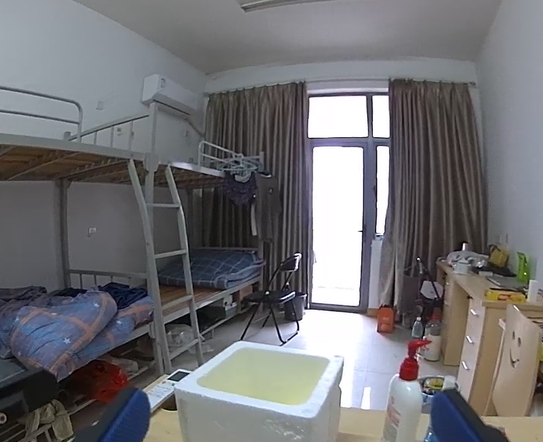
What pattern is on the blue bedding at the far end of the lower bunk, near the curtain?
A plaid or checked pattern
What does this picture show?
A dorm-style room with metal bunk beds on the left, desks on the right, a bright glass door between curtains at the back, and a white foam box on a table in front.
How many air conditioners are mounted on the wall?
One
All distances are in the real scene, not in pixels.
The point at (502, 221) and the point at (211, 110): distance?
Approx. 3.6 m
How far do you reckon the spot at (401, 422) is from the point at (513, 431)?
Approx. 0.3 m
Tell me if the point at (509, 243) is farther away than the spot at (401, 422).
Yep
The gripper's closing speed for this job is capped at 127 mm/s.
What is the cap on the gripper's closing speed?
The gripper's closing speed is capped at 127 mm/s.
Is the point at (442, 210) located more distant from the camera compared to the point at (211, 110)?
Nope
